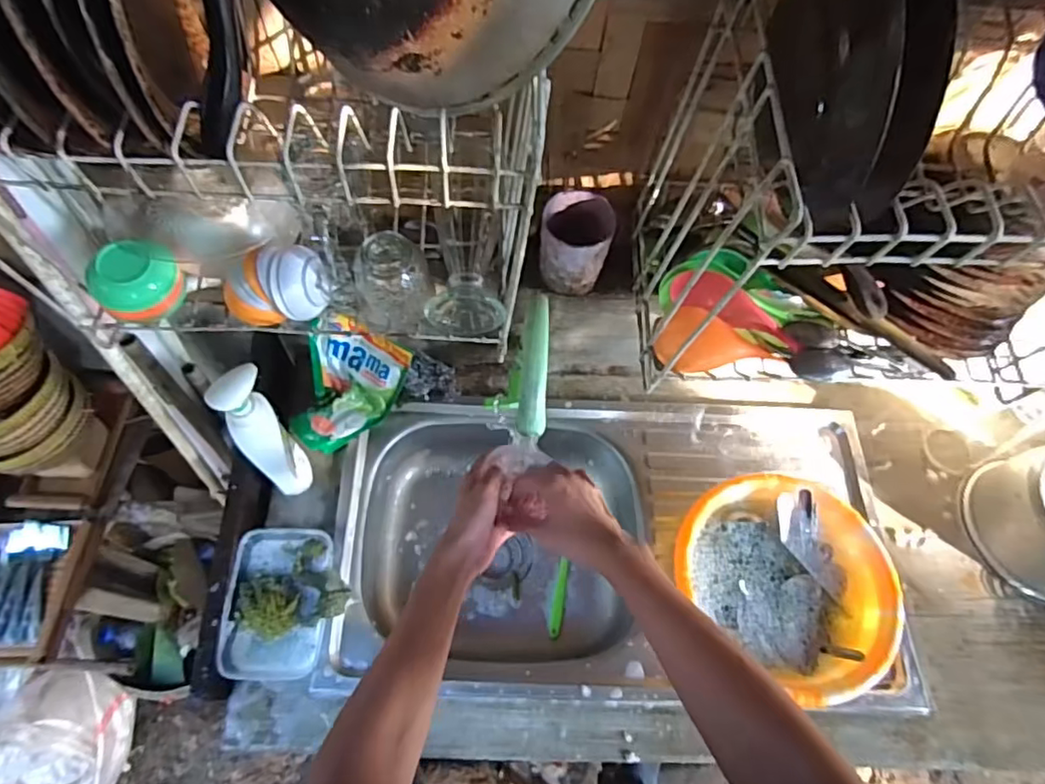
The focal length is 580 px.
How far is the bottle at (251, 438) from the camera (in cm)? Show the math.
Edge pixels: (226, 372), (297, 496)
Physical size ~ 17.4 cm
Apparent size = sqrt((297 - 226)**2 + (496 - 372)**2) = 143 px
Distance = focal length * physical size / apparent size = 580 * 17.4 / 143 = 70.6 cm
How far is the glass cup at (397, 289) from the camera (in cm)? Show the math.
Edge pixels: (392, 230), (392, 334)
Physical size ~ 10.1 cm
Apparent size = 334 - 230 = 104 px
Distance = focal length * physical size / apparent size = 580 * 10.1 / 104 = 56.3 cm
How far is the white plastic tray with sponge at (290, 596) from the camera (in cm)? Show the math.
Edge pixels: (282, 528), (282, 683)
Physical size ~ 19.4 cm
Apparent size = 683 - 528 = 155 px
Distance = focal length * physical size / apparent size = 580 * 19.4 / 155 = 72.6 cm
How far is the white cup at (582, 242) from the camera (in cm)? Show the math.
Edge pixels: (577, 190), (577, 296)
Physical size ~ 12.7 cm
Apparent size = 296 - 190 = 106 px
Distance = focal length * physical size / apparent size = 580 * 12.7 / 106 = 69.5 cm
